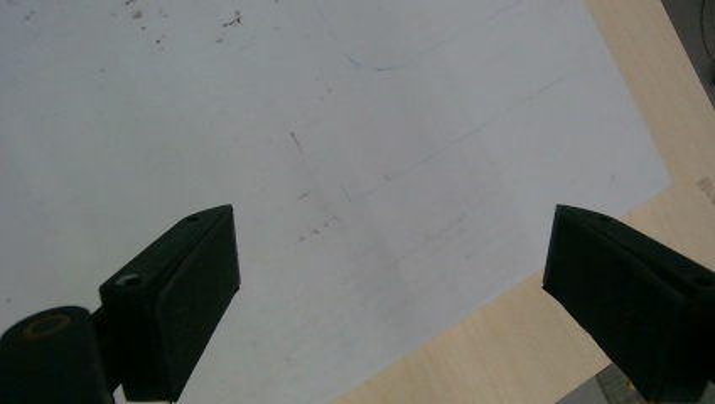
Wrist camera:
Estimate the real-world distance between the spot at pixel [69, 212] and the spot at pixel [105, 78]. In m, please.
0.095 m

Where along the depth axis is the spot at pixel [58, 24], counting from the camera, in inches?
9.7 in

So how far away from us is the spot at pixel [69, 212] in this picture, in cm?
24.5 cm

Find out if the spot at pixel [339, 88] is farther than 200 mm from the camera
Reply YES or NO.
YES

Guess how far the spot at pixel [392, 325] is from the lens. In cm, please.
27.1 cm

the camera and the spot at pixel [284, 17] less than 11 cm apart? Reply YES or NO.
NO

